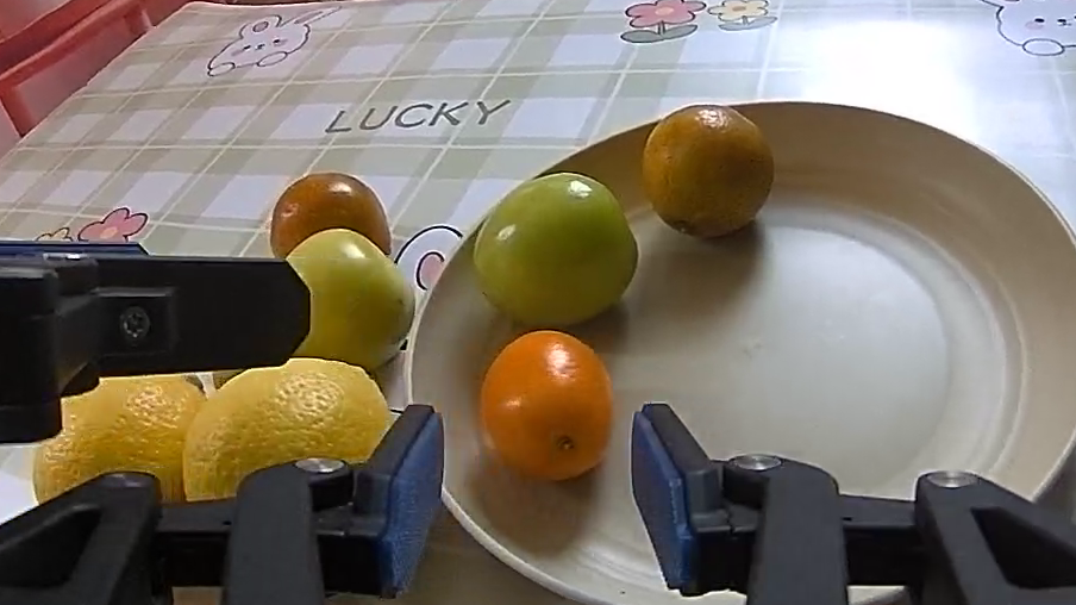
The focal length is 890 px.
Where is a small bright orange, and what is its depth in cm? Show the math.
Pixel: (546, 404)
Endpoints: (544, 330), (544, 480)
Size in pixels = 480 - 330 = 150 px
Physical size ≈ 3.9 cm
Depth = focal length × physical size / size in pixels = 890 × 3.9 / 150 = 23.1 cm
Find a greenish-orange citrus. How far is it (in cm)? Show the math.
Pixel: (707, 170)
Endpoints: (708, 105), (708, 238)
Size in pixels = 238 - 105 = 133 px
Physical size ≈ 4.2 cm
Depth = focal length × physical size / size in pixels = 890 × 4.2 / 133 = 28.1 cm
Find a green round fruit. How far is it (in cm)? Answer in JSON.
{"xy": [556, 248], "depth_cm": 25.3}
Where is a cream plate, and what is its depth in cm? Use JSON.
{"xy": [990, 278], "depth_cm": 23.4}
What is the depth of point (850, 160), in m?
0.282
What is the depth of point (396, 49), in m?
0.474
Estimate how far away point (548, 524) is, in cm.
21.2
